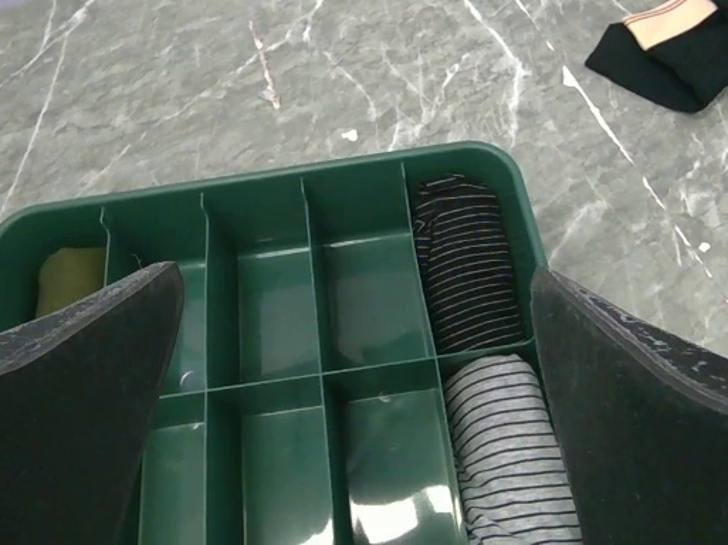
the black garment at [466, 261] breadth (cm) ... 5.1
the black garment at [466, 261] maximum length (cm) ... 10.1
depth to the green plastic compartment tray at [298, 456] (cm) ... 35.8
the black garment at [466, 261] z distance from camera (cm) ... 34.3
